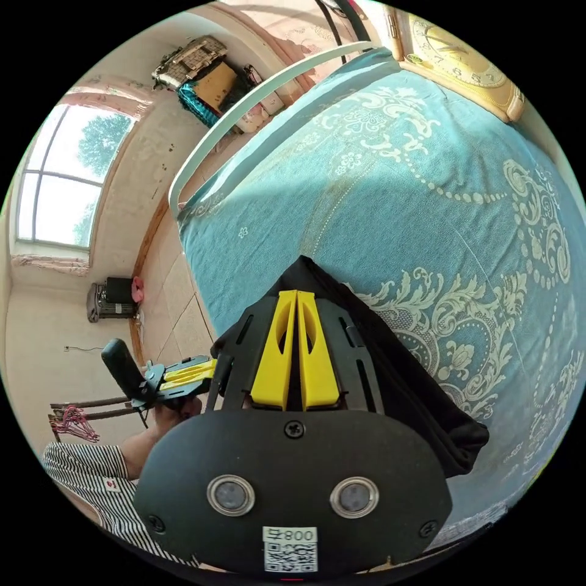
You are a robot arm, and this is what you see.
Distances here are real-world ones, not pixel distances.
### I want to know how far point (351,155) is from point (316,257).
20.9 cm

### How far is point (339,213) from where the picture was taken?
About 25.4 cm from the camera.

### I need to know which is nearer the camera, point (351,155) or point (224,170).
Point (351,155), by the look of it.

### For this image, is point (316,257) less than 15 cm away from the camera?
No.

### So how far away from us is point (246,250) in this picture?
33.7 cm or so.

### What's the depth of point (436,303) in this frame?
Close to 18.5 cm.

